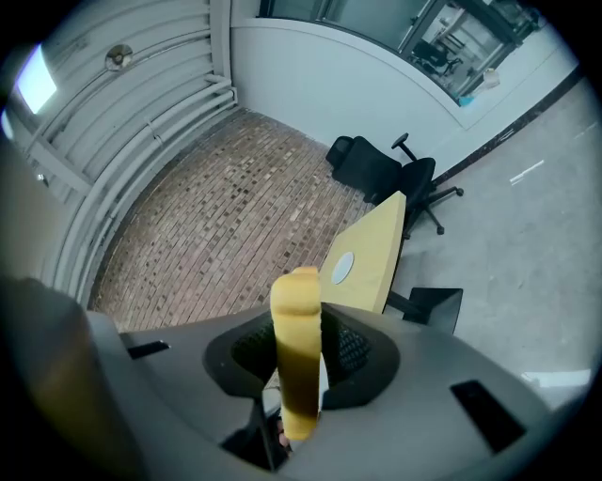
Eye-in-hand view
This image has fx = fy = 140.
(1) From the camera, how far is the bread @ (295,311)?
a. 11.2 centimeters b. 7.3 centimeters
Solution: b
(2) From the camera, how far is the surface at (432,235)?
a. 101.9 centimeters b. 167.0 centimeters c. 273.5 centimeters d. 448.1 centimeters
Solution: a
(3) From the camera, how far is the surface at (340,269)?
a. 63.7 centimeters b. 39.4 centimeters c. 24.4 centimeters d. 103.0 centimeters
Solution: a
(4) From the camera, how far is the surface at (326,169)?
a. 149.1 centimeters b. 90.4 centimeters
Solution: a
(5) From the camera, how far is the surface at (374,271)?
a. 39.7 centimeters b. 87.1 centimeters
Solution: a
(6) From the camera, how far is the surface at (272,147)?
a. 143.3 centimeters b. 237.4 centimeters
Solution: a
